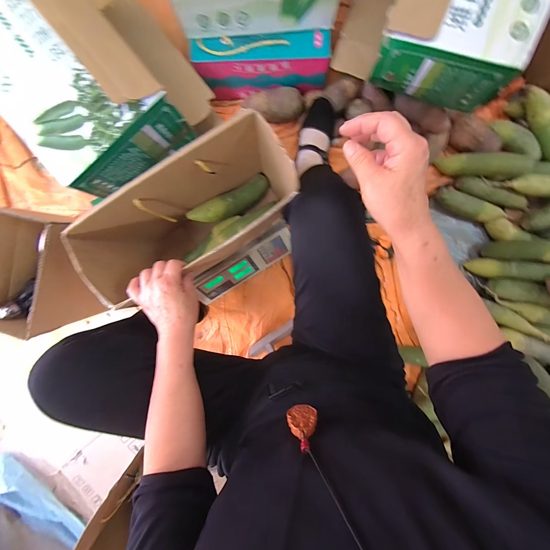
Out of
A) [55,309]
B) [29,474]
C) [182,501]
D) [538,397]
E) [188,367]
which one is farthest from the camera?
[29,474]

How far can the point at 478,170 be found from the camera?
0.65 metres

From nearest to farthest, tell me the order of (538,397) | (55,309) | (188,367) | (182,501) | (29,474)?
(538,397)
(182,501)
(188,367)
(55,309)
(29,474)

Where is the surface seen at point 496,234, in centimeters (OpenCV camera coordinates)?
(66.6, -12.3, 70.3)

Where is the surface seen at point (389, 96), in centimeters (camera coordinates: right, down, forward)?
(30.7, -47.8, 62.6)

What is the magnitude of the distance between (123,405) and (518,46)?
2.958 ft

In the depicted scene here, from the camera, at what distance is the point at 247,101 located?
65.0 cm

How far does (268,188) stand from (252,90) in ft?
1.02

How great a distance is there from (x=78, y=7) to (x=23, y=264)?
566 millimetres

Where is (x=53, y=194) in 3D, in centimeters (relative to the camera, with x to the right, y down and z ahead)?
(-72.5, -26.3, 76.3)

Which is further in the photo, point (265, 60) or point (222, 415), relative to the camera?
point (265, 60)

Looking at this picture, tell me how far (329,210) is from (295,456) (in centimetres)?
28.6

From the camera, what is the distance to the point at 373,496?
0.18 meters

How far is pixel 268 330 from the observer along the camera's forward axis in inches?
29.04

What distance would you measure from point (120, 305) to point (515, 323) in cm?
93.6

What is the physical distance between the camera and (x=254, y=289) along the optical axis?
0.74 m

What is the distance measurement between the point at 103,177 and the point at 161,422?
49.1 centimetres

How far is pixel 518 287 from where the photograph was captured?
0.63 metres

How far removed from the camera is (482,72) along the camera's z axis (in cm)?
44.9

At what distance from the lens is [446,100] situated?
1.744 ft

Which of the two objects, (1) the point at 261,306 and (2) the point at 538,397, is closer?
(2) the point at 538,397

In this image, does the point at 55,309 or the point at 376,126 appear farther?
the point at 55,309

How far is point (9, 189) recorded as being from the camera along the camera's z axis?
73.6cm
